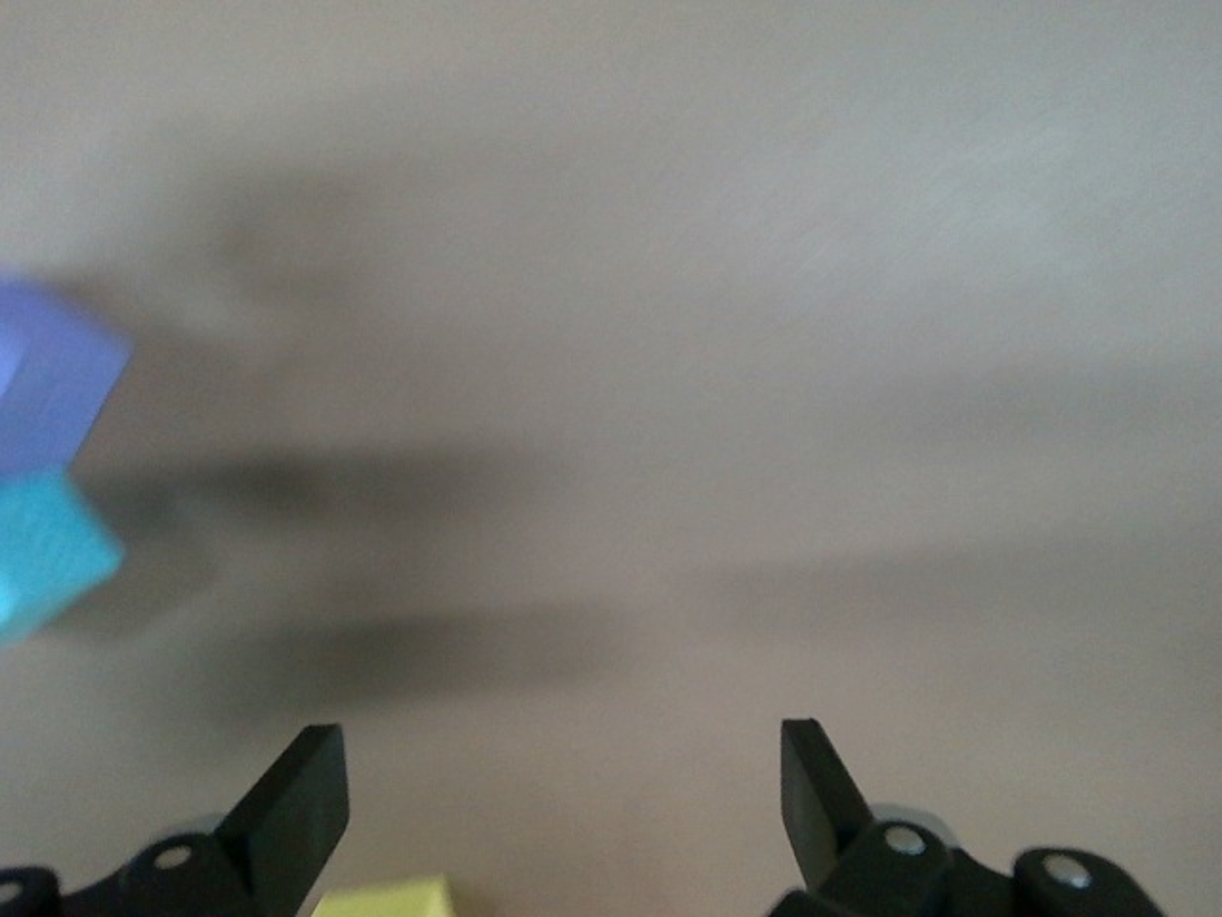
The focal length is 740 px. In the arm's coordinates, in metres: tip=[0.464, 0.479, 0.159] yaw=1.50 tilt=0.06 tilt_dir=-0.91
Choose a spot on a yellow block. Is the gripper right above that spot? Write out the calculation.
Yellow block: pixel (417, 889)
Spot straight below the gripper: (603, 539)
Gap right in the picture ~ -0.093 m
Gap up in the picture ~ -0.174 m
Picture right, in the arm's axes = (cos(yaw), sin(yaw)) = (cos(1.50), sin(1.50)) = (0.071, 0.997)
Picture up, in the arm's axes = (-sin(yaw), cos(yaw)) = (-0.997, 0.071)
Move = gap right * picture right + gap up * picture up = -0.093 * (0.071, 0.997) + (-0.174) * (-0.997, 0.071) = (0.167, -0.105) m
Goal = tip + move = (0.464, 0.479) + (0.167, -0.105) = (0.631, 0.374) m
Distance to move = sqrt(0.167**2 + (-0.105)**2) = 0.197 m
Lined up (within 0.02 m)? 0.197 >= 0.02, so no
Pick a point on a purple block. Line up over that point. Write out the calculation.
Purple block: pixel (62, 362)
Spot straight below the gripper: (603, 539)
Gap right in the picture ~ -0.209 m
Gap up in the picture ~ 0.081 m
Picture right, in the arm's axes = (cos(yaw), sin(yaw)) = (cos(1.50), sin(1.50)) = (0.071, 0.997)
Picture up, in the arm's axes = (-sin(yaw), cos(yaw)) = (-0.997, 0.071)
Move = gap right * picture right + gap up * picture up = -0.209 * (0.071, 0.997) + 0.081 * (-0.997, 0.071) = (-0.096, -0.203) m
Goal = tip + move = (0.464, 0.479) + (-0.096, -0.203) = (0.368, 0.276) m
Distance to move = sqrt((-0.096)**2 + (-0.203)**2) = 0.225 m
Lined up before moving (within 0.02 m)? 0.225 >= 0.02, so no
